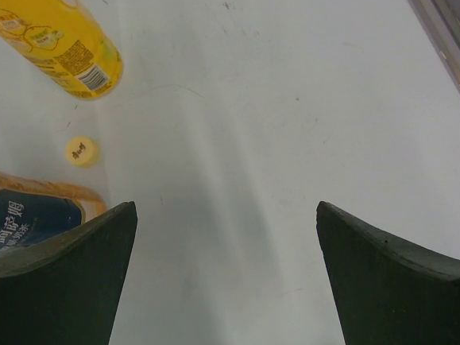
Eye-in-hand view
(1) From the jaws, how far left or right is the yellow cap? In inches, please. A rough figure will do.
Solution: 5 in to the left
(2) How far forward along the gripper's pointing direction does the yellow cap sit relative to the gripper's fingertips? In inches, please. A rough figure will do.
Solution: 5 in
